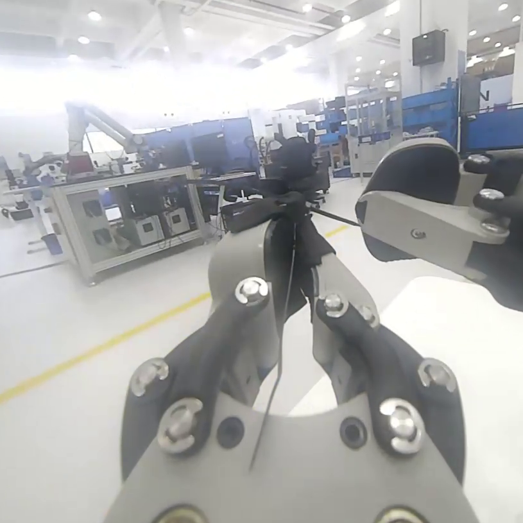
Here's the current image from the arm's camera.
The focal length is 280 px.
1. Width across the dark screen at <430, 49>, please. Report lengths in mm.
Looks like 688 mm.
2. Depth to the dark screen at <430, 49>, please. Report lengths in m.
Close to 6.304 m.
